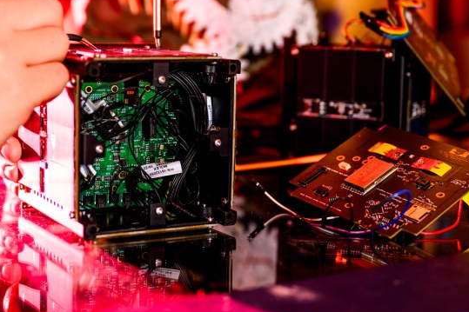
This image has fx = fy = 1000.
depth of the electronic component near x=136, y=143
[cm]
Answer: I'd estimate 61.0cm.
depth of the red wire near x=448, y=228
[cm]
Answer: I'd estimate 61.9cm.
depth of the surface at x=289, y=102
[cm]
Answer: I'd estimate 90.2cm.
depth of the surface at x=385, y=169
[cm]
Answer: I'd estimate 63.0cm.
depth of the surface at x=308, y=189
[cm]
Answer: I'd estimate 64.8cm.
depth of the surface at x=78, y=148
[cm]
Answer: I'd estimate 56.4cm.
